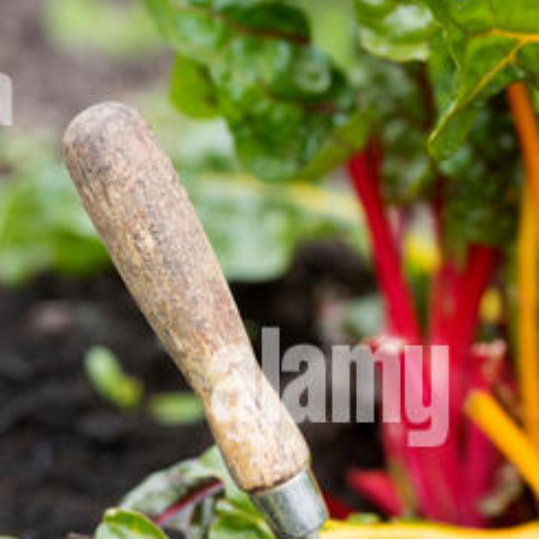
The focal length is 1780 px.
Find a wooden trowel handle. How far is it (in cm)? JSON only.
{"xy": [179, 287], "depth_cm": 55.5}
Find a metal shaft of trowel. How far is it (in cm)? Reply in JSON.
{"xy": [302, 529], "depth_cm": 57.5}
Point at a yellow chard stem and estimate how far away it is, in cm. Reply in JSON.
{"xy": [399, 531], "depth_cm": 65.6}
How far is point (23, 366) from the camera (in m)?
0.91
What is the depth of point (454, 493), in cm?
75.8
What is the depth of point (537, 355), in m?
0.75
